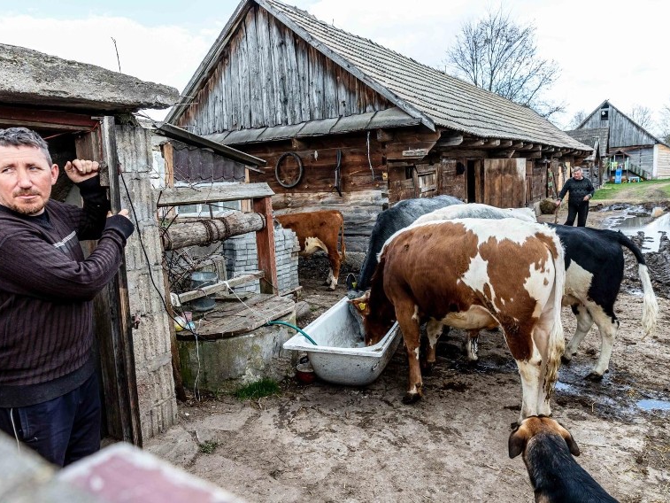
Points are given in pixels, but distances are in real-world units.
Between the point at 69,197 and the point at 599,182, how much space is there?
1571 inches

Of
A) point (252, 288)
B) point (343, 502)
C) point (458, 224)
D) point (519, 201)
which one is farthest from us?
point (519, 201)

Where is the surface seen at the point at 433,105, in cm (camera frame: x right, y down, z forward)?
(205, -304, 995)

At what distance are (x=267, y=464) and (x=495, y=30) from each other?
111ft

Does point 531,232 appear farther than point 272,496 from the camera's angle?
Yes

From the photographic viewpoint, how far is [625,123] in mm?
46065

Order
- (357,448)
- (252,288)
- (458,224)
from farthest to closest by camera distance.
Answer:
(252,288) → (458,224) → (357,448)

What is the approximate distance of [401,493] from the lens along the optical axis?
308cm

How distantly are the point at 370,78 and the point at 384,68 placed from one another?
2277mm

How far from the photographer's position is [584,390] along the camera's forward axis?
4.57 metres

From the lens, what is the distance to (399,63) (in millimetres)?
13378

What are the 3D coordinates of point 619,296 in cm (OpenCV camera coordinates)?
(462, 72, 770)

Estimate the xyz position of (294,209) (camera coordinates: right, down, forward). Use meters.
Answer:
(-0.89, -0.92, 10.44)

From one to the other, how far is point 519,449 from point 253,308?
2980 mm

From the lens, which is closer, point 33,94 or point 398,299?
point 33,94

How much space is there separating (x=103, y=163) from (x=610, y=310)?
15.8 ft

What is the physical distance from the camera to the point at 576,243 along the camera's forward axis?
497 centimetres

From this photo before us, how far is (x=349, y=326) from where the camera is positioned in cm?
564

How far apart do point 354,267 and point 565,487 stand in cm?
775

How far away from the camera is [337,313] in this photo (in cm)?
545

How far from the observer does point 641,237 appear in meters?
13.3

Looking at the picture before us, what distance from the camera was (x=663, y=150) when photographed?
152 feet

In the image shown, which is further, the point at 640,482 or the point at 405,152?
the point at 405,152
